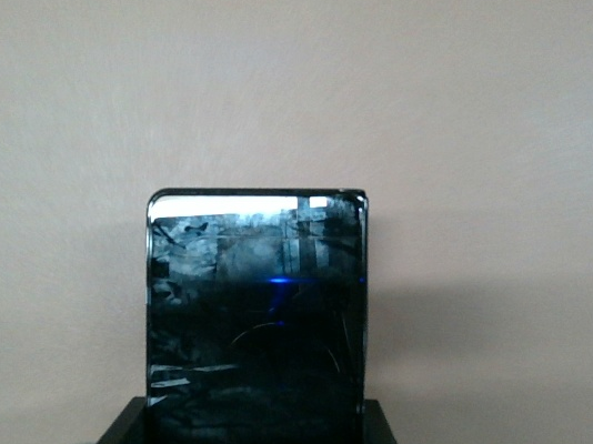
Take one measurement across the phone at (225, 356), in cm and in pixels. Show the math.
Actual size ≈ 7.2 cm
Endpoints: (147, 356), (364, 356)
Apparent size = 364 - 147 = 217 px
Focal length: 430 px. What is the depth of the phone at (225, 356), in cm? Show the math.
Distance from the camera = focal length × actual size / apparent size = 430 × 7.2 / 217 = 14.3 cm
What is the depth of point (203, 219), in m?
0.141
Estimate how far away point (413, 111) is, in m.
0.188
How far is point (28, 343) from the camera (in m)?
0.190
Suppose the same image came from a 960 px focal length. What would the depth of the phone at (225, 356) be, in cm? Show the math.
Distance from the camera = focal length × actual size / apparent size = 960 × 7.2 / 217 = 31.9 cm
